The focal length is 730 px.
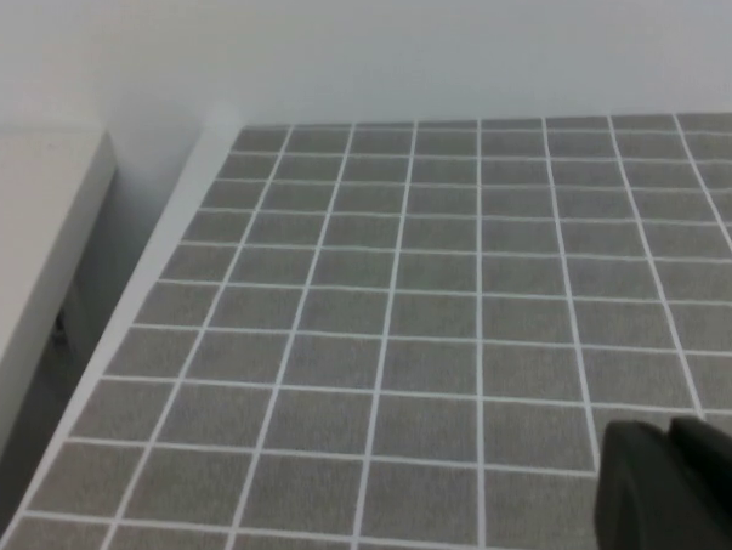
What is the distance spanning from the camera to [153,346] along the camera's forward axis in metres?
0.425

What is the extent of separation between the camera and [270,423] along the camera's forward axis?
37.7cm

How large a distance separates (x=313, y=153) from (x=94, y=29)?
0.194 m

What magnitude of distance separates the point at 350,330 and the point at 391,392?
55 mm

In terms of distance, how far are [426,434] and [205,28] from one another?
378 millimetres

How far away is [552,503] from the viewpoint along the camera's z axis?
33.2 centimetres

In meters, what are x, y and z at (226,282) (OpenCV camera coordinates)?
(-0.090, 0.005, 0.472)

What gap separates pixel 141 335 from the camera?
17.02 inches

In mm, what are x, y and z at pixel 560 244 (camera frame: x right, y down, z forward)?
(130, -20, 492)

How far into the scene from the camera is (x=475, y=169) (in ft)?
1.886

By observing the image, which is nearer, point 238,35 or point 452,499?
point 452,499

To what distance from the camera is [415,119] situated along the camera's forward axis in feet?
2.029

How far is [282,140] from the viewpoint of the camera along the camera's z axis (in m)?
0.627

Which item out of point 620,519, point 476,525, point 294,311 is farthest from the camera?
point 294,311

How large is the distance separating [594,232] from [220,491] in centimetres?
30.2

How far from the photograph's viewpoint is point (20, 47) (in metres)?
0.593

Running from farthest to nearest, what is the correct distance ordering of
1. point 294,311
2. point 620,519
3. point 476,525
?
point 294,311
point 476,525
point 620,519

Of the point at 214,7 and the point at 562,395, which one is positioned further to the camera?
the point at 214,7

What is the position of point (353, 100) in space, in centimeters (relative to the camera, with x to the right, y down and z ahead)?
(-1.0, -14.5, 61.1)

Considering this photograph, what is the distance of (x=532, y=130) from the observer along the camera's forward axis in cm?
61.9

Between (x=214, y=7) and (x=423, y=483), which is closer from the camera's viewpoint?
(x=423, y=483)

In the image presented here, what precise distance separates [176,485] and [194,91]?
1.208 ft

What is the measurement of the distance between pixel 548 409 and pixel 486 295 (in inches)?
3.78
